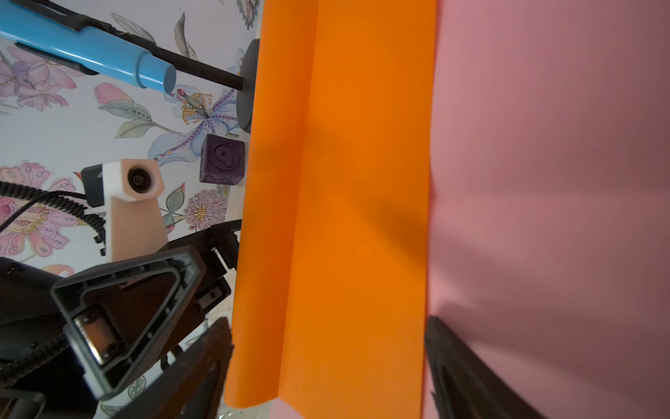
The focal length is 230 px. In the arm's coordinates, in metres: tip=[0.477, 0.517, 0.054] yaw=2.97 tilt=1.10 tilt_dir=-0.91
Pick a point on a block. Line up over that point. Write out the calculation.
Block: pixel (222, 160)
Going straight down, the gripper lands at: (378, 322)
Error right in the picture ≈ -0.272 m
Error up in the picture ≈ 0.148 m
Picture right, in the arm's axes = (cos(yaw), sin(yaw)) = (cos(2.97), sin(2.97)) = (-0.985, 0.171)
Picture up, in the arm's axes = (-sin(yaw), cos(yaw)) = (-0.171, -0.985)
Move = error right × picture right + error up × picture up = -0.272 × (-0.985, 0.171) + 0.148 × (-0.171, -0.985) = (0.243, -0.192) m
Target = tip + move = (0.477, 0.517) + (0.243, -0.192) = (0.720, 0.325) m
Length of the move = √(0.243² + (-0.192)²) = 0.310 m
Already lined up (within 0.02 m)? 0.310 ≥ 0.02, so no
